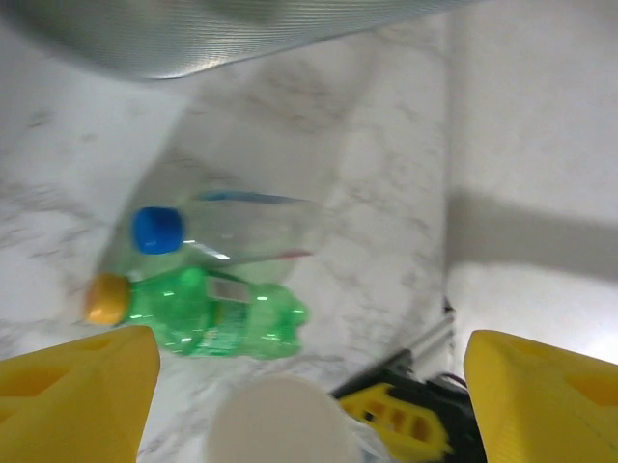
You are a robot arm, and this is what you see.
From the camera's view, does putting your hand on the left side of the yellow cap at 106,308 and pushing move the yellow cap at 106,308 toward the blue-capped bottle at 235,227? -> yes
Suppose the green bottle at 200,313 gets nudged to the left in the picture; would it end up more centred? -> no
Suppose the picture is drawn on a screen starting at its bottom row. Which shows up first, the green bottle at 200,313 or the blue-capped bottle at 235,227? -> the green bottle
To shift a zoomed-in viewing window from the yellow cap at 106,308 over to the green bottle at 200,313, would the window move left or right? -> right
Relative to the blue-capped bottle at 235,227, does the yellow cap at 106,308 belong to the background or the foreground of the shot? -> the foreground
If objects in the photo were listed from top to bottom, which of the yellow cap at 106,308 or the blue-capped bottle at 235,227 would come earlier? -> the blue-capped bottle
